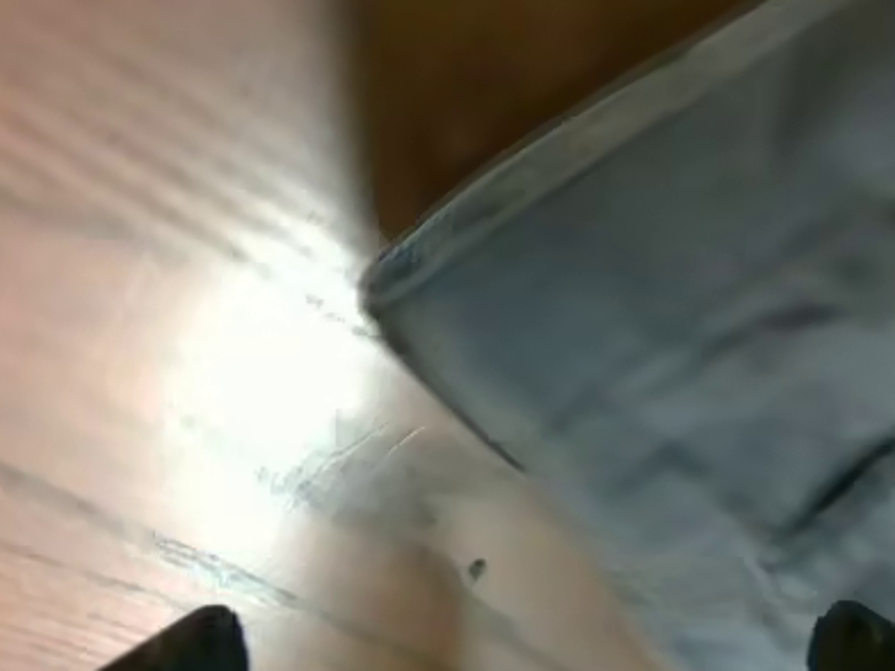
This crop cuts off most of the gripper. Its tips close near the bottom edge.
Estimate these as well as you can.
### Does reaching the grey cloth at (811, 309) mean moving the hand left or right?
Right.

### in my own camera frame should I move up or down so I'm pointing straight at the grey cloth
Needs to go up.

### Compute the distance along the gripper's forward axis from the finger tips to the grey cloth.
8.8 centimeters along the approach axis.

